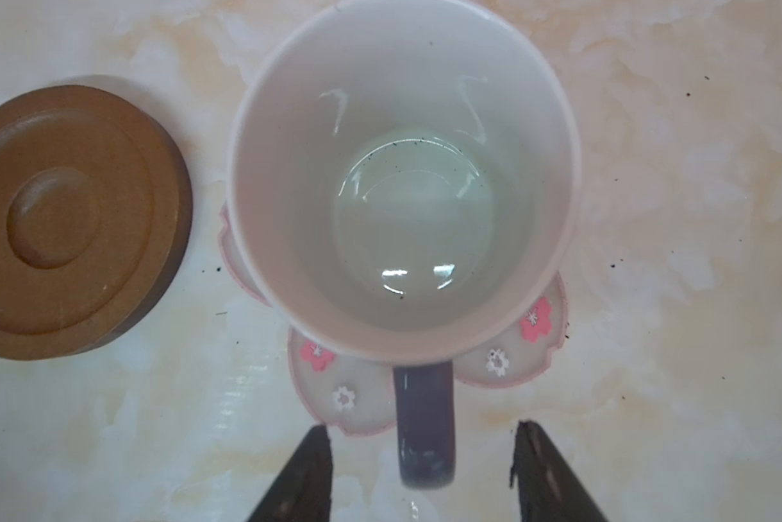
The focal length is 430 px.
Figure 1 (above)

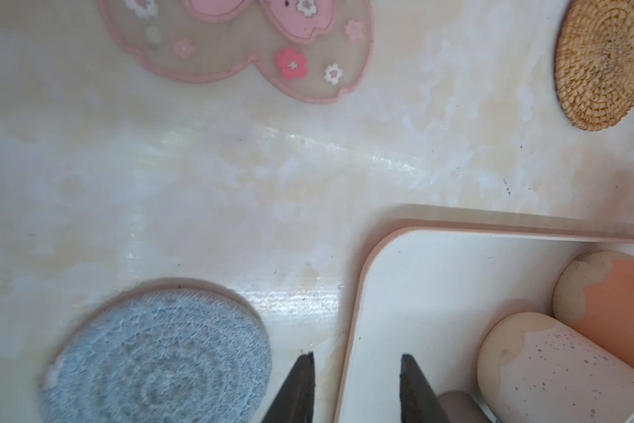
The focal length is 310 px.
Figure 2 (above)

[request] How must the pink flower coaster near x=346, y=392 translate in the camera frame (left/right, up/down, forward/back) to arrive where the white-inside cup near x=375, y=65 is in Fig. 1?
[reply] right 0.017 metres, up 0.111 metres, back 0.045 metres
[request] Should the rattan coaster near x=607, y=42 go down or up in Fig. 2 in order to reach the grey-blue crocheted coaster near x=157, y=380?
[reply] down
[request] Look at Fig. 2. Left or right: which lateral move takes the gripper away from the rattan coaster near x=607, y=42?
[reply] left
